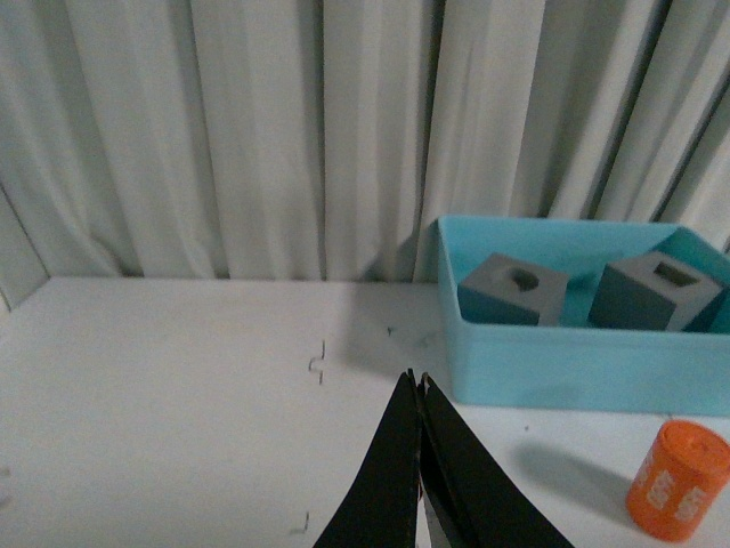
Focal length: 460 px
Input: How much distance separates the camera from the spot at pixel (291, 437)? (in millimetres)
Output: About 418 mm
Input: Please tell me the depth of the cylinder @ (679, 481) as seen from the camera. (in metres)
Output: About 0.306 m
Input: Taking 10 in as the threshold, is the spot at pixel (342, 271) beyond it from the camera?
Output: Yes
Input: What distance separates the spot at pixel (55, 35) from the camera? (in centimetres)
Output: About 47.4 cm
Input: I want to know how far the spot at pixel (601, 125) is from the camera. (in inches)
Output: About 20.5 in
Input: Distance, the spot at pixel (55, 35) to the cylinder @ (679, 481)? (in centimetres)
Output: About 68.8 cm
